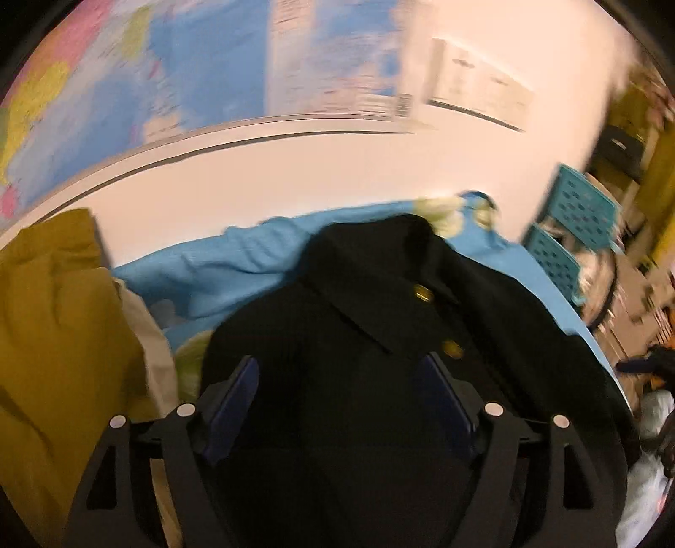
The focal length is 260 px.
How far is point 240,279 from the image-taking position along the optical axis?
0.748 feet

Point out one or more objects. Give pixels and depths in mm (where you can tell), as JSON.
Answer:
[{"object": "mustard garment", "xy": [63, 337]}, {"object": "blue sheet", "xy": [220, 270], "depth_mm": 213}, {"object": "black coat", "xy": [380, 316]}, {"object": "perforated teal baskets", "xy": [582, 207]}]

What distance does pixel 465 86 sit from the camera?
0.190 m

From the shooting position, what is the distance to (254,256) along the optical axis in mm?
226

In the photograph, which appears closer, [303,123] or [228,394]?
[228,394]

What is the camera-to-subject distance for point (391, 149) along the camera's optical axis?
235 mm

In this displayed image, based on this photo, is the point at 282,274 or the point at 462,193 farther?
the point at 462,193

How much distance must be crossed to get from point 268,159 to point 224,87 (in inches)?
3.03

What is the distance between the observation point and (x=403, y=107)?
19.8 cm

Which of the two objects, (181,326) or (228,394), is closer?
(228,394)

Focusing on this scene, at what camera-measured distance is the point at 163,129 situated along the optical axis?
0.125 m

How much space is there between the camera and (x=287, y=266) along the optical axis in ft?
0.817

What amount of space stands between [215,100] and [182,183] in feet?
0.239

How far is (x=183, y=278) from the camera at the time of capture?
7.80 inches

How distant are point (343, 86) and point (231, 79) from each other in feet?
0.290

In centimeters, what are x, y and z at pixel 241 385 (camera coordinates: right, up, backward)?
(-3.7, -3.7, -8.9)

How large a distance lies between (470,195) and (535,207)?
350 millimetres

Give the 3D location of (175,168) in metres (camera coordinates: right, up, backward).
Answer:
(-0.127, 0.093, -0.156)
